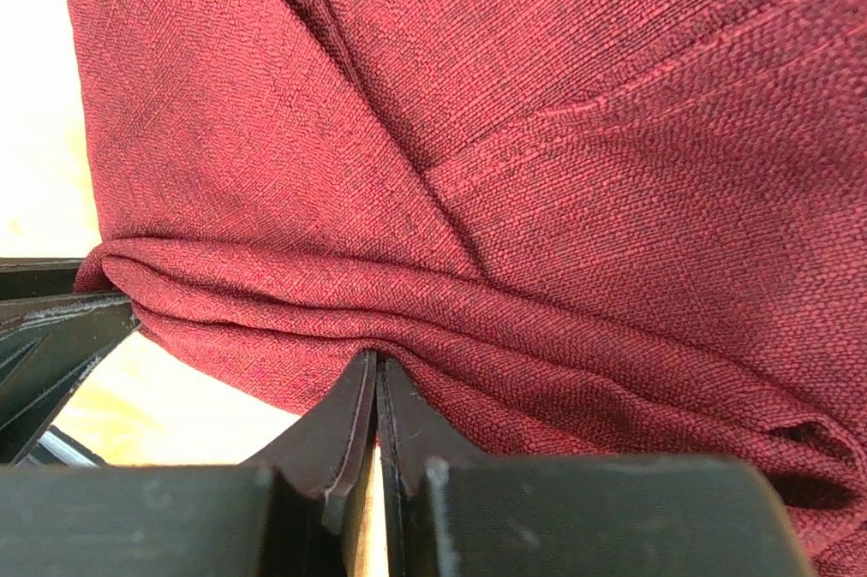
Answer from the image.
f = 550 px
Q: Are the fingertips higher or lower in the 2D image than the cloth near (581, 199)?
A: lower
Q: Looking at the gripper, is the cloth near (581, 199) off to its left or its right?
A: right
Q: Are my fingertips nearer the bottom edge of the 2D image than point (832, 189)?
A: yes
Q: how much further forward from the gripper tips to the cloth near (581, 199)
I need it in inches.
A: 0.3 in
